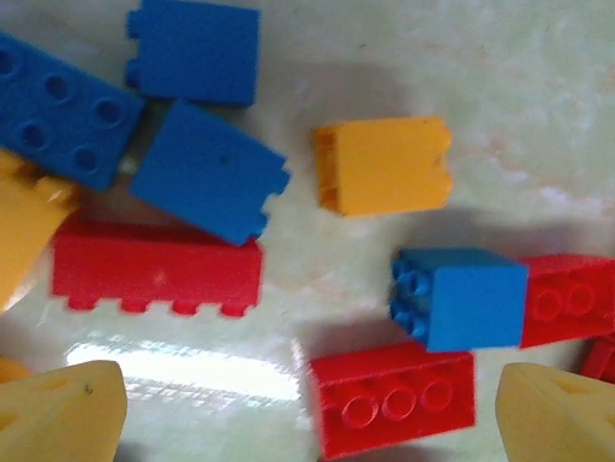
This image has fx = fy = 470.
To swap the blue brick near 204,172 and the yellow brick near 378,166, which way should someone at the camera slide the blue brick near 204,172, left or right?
right
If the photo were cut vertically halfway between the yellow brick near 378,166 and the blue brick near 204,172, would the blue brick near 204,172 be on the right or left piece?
left
